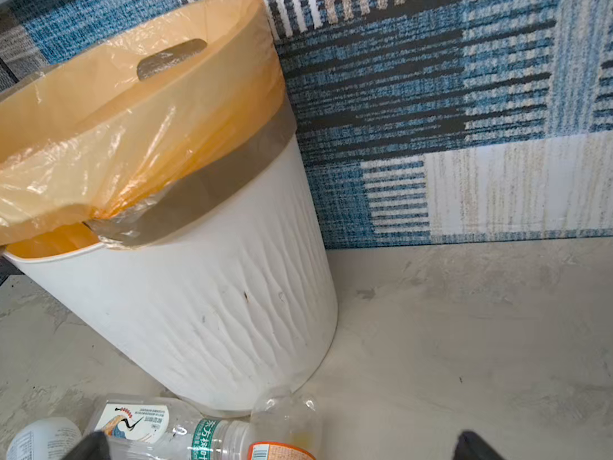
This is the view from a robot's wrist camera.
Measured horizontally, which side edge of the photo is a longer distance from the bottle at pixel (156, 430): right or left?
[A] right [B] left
A
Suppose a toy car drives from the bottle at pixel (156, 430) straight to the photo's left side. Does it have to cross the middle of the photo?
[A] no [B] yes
A
